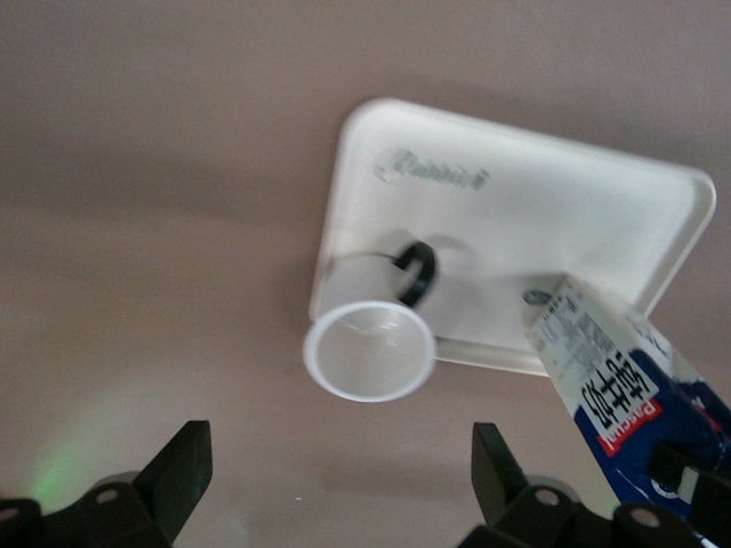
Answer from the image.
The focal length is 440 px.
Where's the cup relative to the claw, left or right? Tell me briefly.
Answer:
Going by the photo, right.
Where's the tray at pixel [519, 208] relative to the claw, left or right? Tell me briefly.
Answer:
Going by the photo, right.
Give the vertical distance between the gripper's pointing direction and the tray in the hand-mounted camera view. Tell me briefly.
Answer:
About 102 mm up.
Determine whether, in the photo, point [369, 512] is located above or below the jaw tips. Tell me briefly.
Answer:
Point [369, 512] appears below the jaw tips in the photo.
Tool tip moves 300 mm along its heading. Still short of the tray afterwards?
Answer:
No.
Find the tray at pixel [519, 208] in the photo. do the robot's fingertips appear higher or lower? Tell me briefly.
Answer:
In the photo, the robot's fingertips appear lower than the tray at pixel [519, 208].
